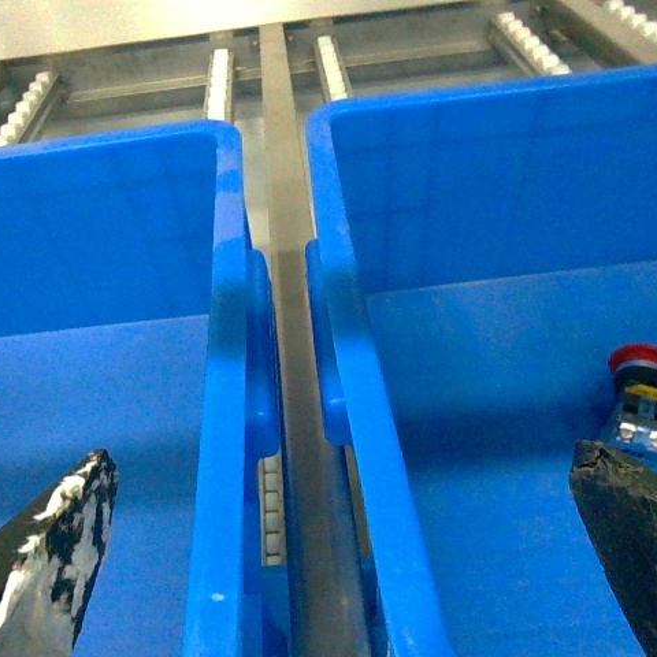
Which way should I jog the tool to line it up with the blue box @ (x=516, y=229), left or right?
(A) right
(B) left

A

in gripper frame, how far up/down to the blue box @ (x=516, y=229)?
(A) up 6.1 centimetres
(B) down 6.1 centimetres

B

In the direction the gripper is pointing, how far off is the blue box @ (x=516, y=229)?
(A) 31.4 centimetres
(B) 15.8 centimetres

A

